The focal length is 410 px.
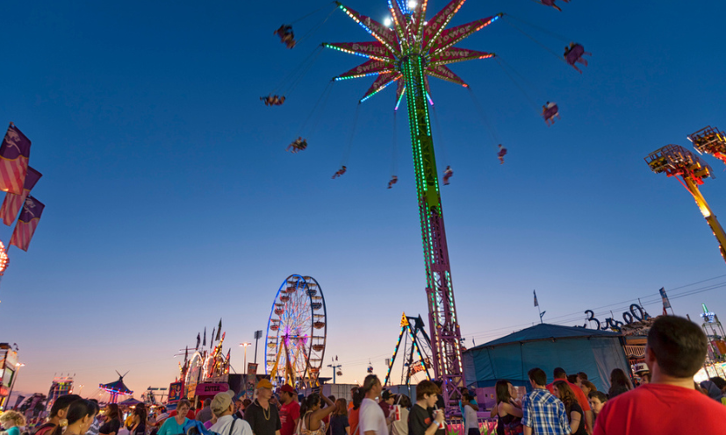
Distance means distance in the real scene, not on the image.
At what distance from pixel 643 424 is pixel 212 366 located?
6108cm

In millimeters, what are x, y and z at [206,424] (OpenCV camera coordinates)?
(-3148, 4149, 8324)

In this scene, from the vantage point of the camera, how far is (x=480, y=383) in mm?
31763

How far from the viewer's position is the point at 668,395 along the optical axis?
1.93m

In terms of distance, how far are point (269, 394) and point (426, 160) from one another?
66.9 ft

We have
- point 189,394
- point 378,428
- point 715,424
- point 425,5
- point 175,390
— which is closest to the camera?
point 715,424

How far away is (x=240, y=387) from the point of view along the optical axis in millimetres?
36505

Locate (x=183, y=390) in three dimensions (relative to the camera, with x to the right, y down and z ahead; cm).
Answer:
(-2351, 2255, 5386)

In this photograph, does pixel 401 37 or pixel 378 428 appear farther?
pixel 401 37

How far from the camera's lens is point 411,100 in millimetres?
26040

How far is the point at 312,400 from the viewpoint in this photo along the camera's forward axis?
237 inches

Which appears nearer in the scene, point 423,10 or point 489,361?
point 423,10

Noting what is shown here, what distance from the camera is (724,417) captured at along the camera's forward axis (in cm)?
177

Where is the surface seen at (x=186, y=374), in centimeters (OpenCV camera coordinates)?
(-2673, 2376, 6239)

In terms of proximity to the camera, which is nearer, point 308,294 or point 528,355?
point 528,355

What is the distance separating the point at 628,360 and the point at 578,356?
4947 millimetres

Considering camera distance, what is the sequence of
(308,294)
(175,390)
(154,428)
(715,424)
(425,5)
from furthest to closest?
(175,390) → (308,294) → (425,5) → (154,428) → (715,424)

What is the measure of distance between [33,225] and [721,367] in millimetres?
50431

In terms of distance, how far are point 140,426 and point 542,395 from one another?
7.54 m

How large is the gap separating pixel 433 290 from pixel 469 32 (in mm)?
16195

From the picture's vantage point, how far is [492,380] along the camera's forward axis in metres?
30.6

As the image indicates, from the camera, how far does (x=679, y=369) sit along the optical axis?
1988 millimetres

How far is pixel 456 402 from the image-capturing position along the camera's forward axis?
20.5m
